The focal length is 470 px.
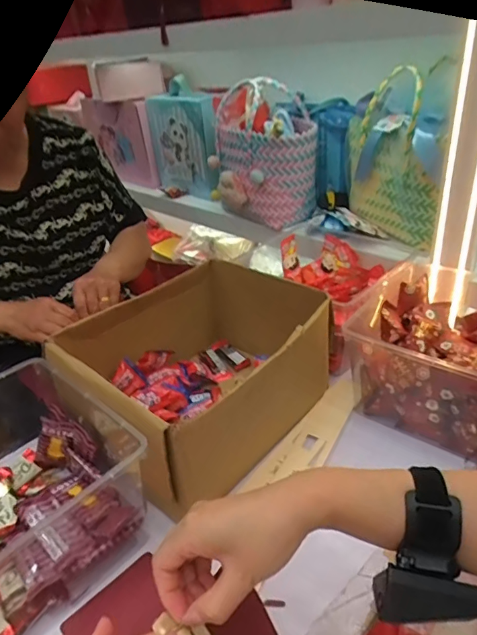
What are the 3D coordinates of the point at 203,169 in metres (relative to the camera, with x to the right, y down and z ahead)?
(-0.094, -0.395, 1.252)

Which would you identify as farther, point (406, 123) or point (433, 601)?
point (406, 123)

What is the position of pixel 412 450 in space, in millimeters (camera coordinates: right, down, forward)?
(231, 177, 625)

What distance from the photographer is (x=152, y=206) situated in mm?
1435

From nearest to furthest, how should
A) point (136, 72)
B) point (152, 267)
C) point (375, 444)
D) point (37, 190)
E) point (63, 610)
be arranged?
point (63, 610), point (375, 444), point (37, 190), point (136, 72), point (152, 267)

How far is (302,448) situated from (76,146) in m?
0.772

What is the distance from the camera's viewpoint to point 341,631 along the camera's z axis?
1.457 ft

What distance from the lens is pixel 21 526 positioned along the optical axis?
0.530m

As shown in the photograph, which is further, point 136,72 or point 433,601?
point 136,72

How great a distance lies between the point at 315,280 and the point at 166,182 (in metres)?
0.680

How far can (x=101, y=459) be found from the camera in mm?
574

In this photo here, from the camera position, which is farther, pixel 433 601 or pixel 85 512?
pixel 85 512

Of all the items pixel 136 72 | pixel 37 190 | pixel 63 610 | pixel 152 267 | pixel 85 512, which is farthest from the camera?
pixel 152 267

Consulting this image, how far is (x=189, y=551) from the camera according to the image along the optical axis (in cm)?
32.9

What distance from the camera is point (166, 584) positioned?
345 millimetres

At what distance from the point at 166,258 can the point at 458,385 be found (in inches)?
44.64

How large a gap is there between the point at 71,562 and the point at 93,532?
0.120 feet

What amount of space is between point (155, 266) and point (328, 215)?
0.682 metres

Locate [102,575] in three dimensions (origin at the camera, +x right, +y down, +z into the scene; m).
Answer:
(-0.148, 0.281, 0.510)

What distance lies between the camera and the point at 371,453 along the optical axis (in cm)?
62.5

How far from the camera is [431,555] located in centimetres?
32.3

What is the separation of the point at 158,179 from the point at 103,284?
69.3cm

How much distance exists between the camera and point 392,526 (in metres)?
0.325
